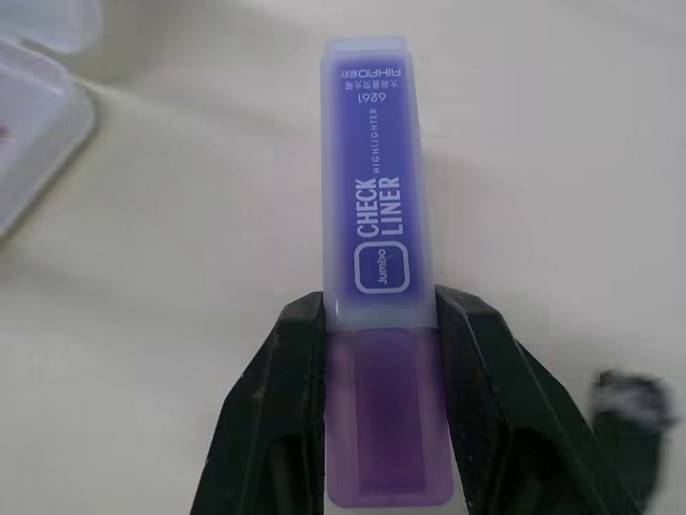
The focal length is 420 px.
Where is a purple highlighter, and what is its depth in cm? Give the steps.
Pixel: (387, 424)
Opposite edges: (325, 273), (430, 271)
Size in the image = √((430 - 325)² + (273 - 271)²) = 105 px
Real size ≈ 2.2 cm
Distance from the camera = focal length × real size / size in the image = 420 × 2.2 / 105 = 8.8 cm
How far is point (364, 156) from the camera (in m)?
0.095
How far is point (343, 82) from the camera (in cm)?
10.1
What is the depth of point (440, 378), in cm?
8.5
